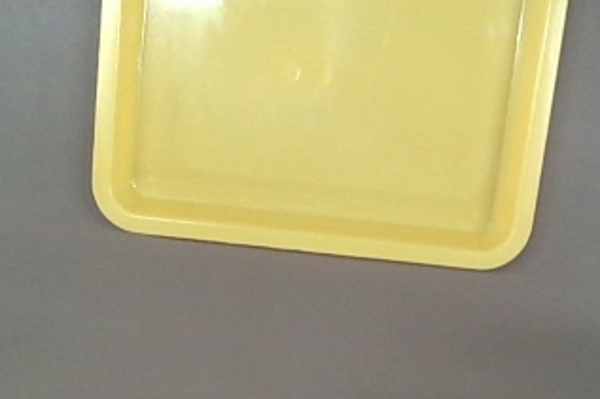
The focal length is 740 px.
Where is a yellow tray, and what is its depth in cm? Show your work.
Pixel: (330, 55)
Edges: (101, 41), (551, 91)
Size in pixels = √((551 − 101)² + (91 − 41)²) = 453 px
Physical size ≈ 33.4 cm
Distance = focal length × physical size ÷ size in pixels = 740 × 33.4 ÷ 453 = 54.6 cm
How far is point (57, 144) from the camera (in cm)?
56.9
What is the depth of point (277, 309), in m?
0.592
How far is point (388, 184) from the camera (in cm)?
57.7
